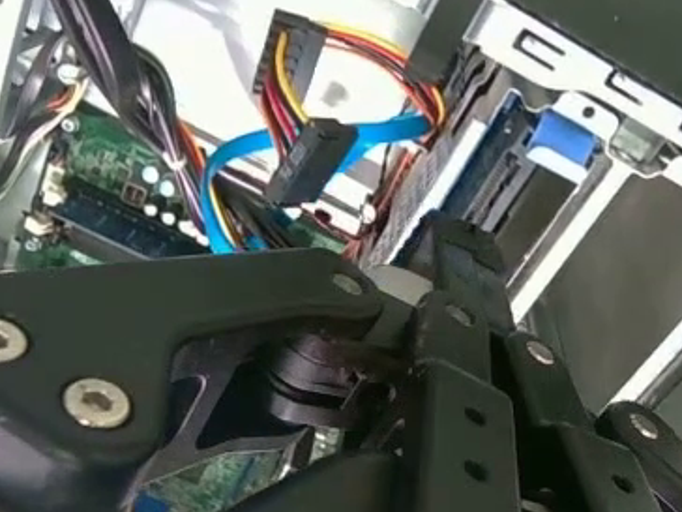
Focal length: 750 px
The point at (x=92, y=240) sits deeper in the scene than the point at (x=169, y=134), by 79 mm.
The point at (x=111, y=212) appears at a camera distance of 369 mm.
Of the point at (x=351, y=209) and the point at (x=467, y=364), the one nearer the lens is the point at (x=467, y=364).
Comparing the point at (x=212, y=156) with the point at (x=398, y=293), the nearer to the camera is the point at (x=398, y=293).
